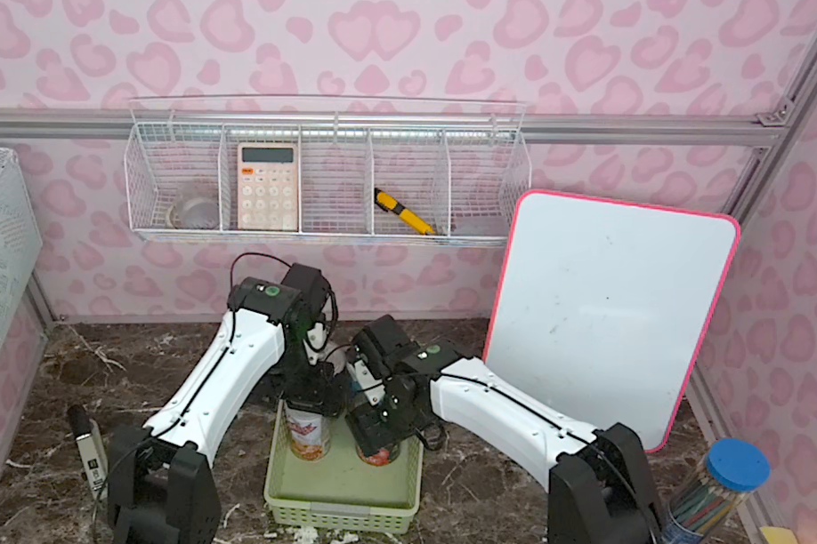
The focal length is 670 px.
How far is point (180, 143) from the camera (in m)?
0.97
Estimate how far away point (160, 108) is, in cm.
96.4
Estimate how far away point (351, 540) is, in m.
0.95
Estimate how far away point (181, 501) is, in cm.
59.5
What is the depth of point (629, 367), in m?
0.92
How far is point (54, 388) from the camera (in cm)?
114.1
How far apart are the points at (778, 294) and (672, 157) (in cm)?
26.7
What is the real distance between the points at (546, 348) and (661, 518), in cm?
38.1
